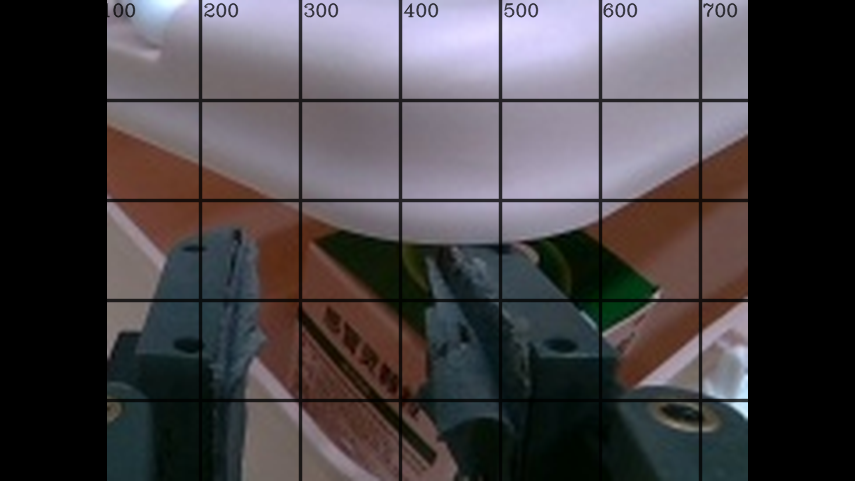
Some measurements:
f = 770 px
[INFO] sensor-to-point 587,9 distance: 10.6cm
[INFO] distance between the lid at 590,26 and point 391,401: 15.8cm
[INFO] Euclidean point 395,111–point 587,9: 2.8cm
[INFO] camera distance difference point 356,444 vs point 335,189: 15.5cm
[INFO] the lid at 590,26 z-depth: 10.9cm
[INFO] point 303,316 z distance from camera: 26.2cm
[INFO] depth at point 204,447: 7.3cm
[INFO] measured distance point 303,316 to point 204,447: 19.0cm
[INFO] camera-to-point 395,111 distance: 10.4cm
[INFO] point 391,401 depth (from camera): 24.2cm
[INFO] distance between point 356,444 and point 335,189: 17.4cm
